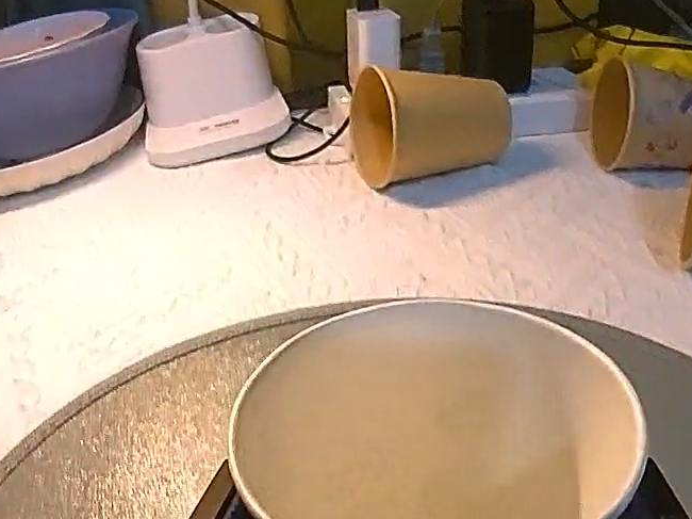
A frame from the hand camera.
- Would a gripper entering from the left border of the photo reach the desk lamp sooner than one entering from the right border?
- Yes
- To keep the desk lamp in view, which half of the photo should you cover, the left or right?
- Right
